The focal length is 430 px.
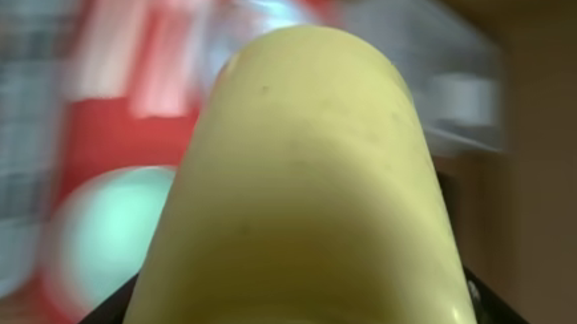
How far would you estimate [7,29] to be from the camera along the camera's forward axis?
1.043ft

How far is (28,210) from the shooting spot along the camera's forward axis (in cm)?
24.9

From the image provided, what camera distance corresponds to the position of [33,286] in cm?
32.5

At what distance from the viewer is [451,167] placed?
2.505 ft

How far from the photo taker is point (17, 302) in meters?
0.320

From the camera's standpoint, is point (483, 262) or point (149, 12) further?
point (483, 262)

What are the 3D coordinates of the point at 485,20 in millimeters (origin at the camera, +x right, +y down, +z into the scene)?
(447, -320, 935)

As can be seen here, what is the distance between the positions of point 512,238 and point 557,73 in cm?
36.8

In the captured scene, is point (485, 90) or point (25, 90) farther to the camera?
point (485, 90)

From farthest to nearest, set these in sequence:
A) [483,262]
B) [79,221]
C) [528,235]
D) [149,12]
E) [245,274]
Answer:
[528,235]
[483,262]
[149,12]
[79,221]
[245,274]

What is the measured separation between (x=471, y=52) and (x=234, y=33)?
449 mm

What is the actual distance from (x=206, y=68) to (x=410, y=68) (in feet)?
1.292

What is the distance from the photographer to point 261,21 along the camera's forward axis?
0.481 meters

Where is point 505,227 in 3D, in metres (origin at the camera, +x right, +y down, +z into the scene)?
(0.465, 0.140, 0.909)

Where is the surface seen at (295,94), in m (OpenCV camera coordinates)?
(0.002, -0.013, 0.084)

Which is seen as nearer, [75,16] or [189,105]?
[75,16]

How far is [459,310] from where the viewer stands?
6.7 centimetres

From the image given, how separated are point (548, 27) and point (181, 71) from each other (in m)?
0.851

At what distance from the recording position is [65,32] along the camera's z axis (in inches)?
13.34

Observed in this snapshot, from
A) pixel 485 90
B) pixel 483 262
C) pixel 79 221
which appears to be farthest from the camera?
pixel 483 262

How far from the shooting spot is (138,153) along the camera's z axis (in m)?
0.384

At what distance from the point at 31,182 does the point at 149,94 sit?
0.519 ft

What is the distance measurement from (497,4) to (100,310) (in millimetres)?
994
